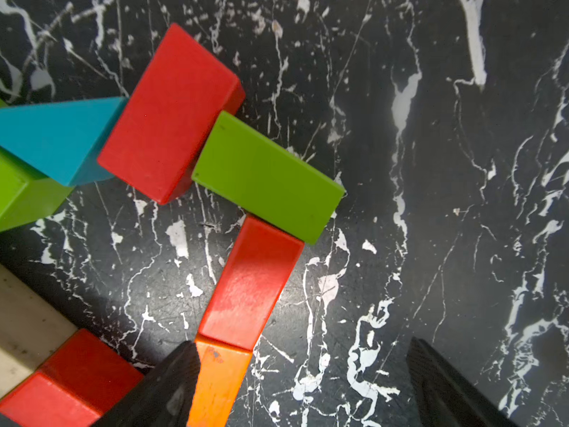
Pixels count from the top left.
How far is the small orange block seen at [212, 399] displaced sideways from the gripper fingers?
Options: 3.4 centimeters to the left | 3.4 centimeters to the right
3.4 centimeters to the left
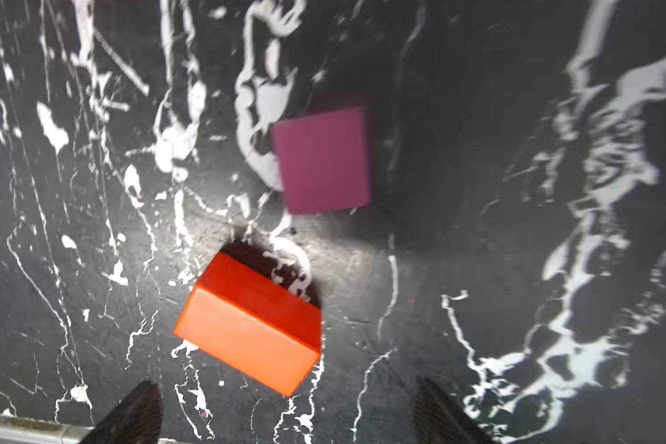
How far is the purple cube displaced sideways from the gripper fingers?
0.5 centimeters to the right
